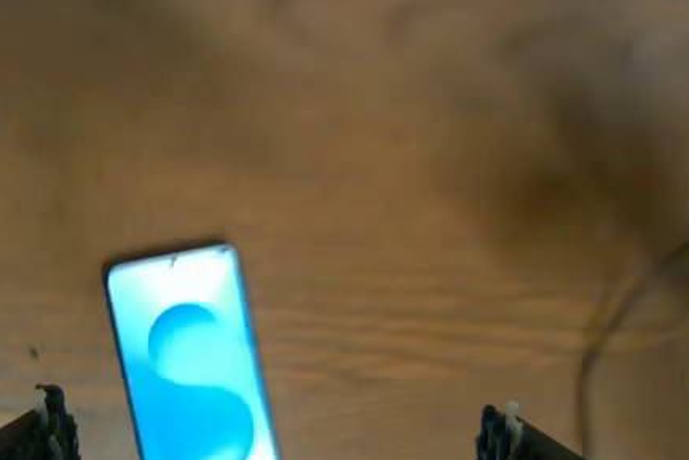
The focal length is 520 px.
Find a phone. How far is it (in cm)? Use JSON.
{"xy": [174, 291], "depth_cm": 28.5}
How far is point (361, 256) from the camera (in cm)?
34.3
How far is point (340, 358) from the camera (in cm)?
33.1
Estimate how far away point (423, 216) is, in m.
0.36
